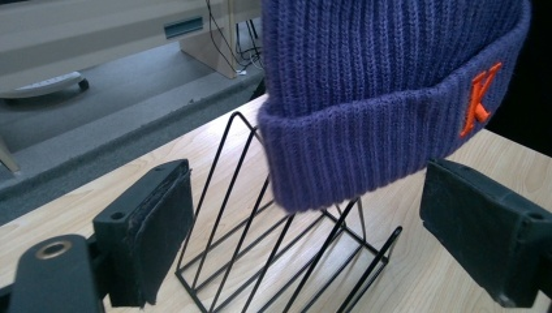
[request] What is the depth value of the surface at <404, 268> (centimeters)? Round it. Write numbers in words.
[reply] thirty-three centimetres
[request] What is the depth value of the surface at <151, 88> (centimeters)? Round it. Write numbers in words.
[reply] one hundred sixty-three centimetres
[request] What is the depth value of the surface at <52, 273> (centimeters)? Round it. Write numbers in words.
[reply] five centimetres
[request] What is the depth value of the surface at <96, 21> (centimeters)? Round it. Write numbers in words.
[reply] one hundred nine centimetres
[request] What is the depth value of the surface at <182, 176> (centimeters)? Round it. Write numbers in words.
[reply] nine centimetres
[request] What is the depth value of the surface at <271, 201> (centimeters)? Round it. Write numbers in words.
[reply] thirty-nine centimetres
[request] Is the separation between the surface at <164, 60> and the camera under 100 centimetres? Reply YES or NO.
[reply] NO
[request] Tell me the distance between the surface at <151, 88> and the surface at <164, 60>. Report lengths in centimeters. Round it. Write numbers in words.
[reply] thirty-four centimetres
